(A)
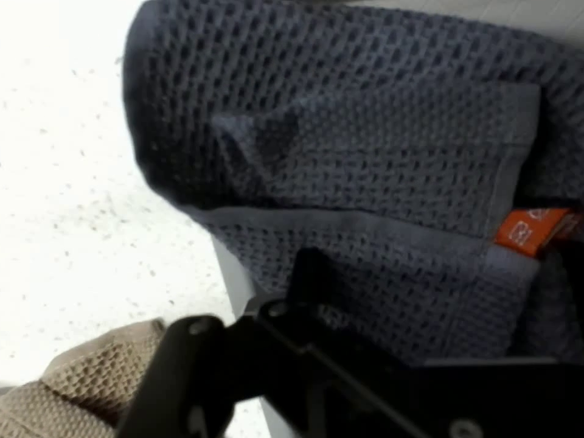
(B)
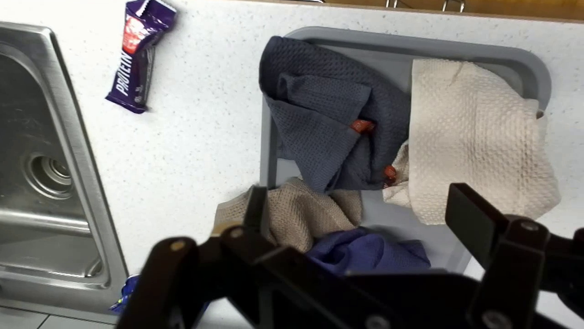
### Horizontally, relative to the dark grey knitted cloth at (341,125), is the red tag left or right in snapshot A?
right

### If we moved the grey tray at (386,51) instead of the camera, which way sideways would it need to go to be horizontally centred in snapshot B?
left

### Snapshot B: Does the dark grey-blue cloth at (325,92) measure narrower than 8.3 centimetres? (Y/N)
N

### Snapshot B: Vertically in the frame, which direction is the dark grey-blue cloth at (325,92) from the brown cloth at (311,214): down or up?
up

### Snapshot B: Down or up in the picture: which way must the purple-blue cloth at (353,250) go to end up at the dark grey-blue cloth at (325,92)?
up

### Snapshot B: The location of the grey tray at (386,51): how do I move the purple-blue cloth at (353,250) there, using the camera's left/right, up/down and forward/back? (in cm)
right 2; up 24; back 11

